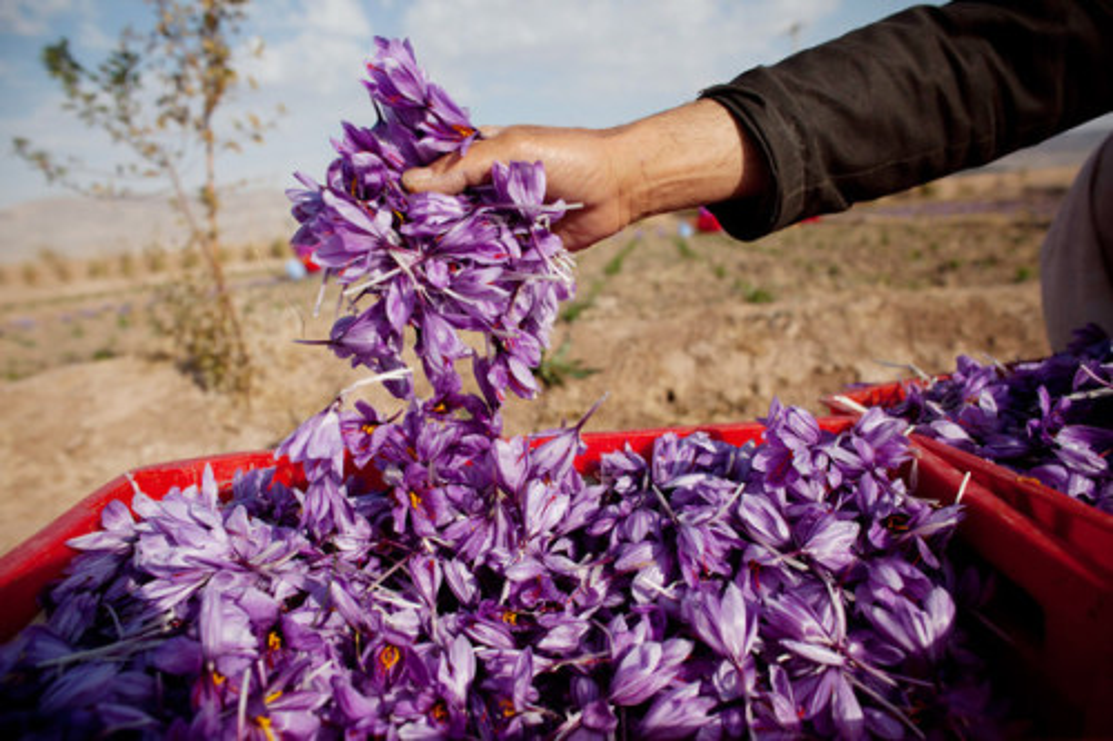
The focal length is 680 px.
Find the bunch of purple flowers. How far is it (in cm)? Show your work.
Location: (432, 243)
Endpoints: (375, 43), (504, 390)
Apparent size = sqrt((504 - 375)^2 + (390 - 43)^2) = 370 px
Physical size ≈ 19.2 cm
Depth = focal length * physical size / apparent size = 680 * 19.2 / 370 = 35.3 cm
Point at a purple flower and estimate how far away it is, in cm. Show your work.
Location: (646, 670)
Endpoints: (611, 699), (691, 641)
Apparent size = sqrt((691 - 611)^2 + (699 - 641)^2) = 99 px
Physical size ≈ 4.8 cm
Depth = focal length * physical size / apparent size = 680 * 4.8 / 99 = 33.0 cm
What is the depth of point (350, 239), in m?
0.325
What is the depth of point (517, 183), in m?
0.359
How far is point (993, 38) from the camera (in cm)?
51.1
